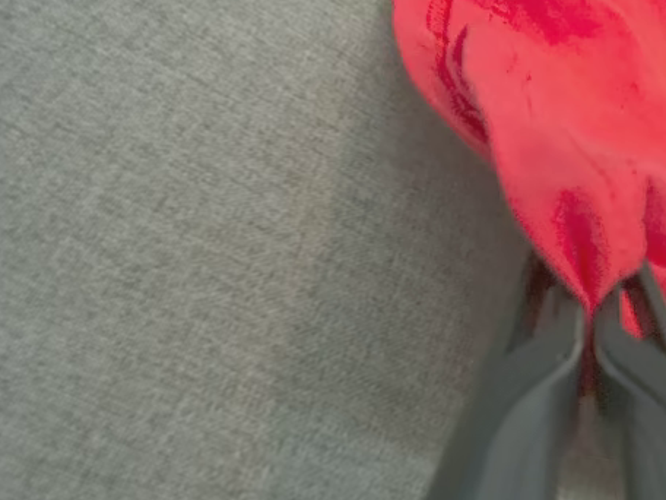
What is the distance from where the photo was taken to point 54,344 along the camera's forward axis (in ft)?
0.422

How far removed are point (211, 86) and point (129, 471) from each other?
74mm

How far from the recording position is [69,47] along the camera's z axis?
5.95 inches

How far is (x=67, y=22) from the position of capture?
15.3 cm

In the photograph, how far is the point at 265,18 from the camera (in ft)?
0.558

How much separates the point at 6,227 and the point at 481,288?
85 mm

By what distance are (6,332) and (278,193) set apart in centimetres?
5.0

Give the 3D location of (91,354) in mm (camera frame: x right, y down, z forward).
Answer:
(-36, 16, 129)

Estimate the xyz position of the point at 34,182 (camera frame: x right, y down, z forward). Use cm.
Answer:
(-4.8, -1.2, 13.8)

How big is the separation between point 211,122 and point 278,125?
0.042ft

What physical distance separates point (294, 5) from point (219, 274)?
71 millimetres

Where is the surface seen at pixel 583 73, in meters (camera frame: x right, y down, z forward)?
(0.068, -0.049, 0.190)

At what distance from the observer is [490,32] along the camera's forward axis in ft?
0.609

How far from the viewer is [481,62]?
17.2 cm

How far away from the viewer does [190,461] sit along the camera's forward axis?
127 mm

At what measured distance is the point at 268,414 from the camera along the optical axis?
0.133 metres

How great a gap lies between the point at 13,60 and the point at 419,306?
0.086 m

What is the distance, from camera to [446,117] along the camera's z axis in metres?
0.166
